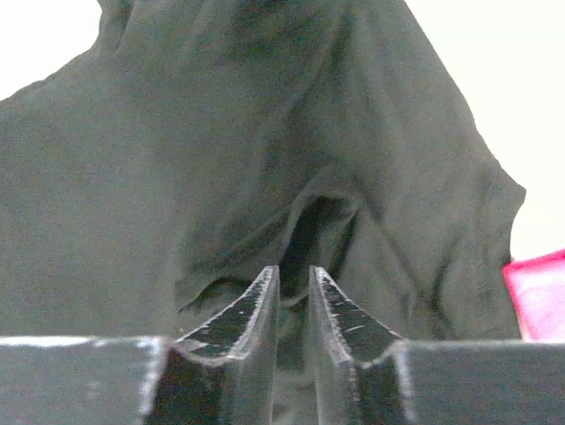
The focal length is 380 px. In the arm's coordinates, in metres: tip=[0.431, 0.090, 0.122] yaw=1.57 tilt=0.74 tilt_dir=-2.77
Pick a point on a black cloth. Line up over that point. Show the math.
Black cloth: pixel (225, 139)
Spot straight below the gripper: (339, 218)
Gap right in the image ≈ -0.081 m
Gap up in the image ≈ 0.051 m
Image right, in the arm's axes = (cos(yaw), sin(yaw)) = (cos(1.57), sin(1.57)) = (0.001, 1.000)
Image up, in the arm's axes = (-sin(yaw), cos(yaw)) = (-1.000, 0.001)
Move = gap right · image right + gap up · image up = -0.081 · (0.001, 1.000) + 0.051 · (-1.000, 0.001) = (-0.051, -0.081) m
Goal = tip + move = (0.431, 0.090) + (-0.051, -0.081) = (0.380, 0.009) m
Distance to move = √((-0.051)² + (-0.081)²) = 0.096 m
Lined up to begin with (within 0.02 m)? 0.096 ≥ 0.02, so no
